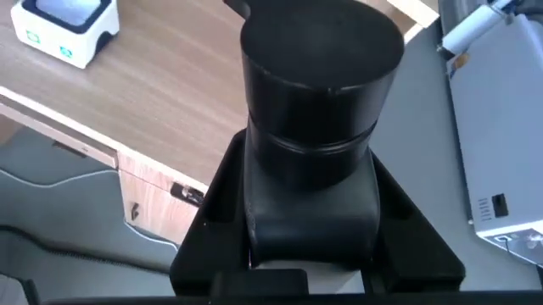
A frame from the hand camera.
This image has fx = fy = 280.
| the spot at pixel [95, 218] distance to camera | 94.0 centimeters |
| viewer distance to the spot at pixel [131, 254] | 94.1 centimeters |
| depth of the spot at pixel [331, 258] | 7.7 centimeters |
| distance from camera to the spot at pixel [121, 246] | 93.9 centimeters |
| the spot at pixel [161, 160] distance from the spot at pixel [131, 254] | 69.2 centimeters |
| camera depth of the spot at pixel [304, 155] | 6.5 centimeters |
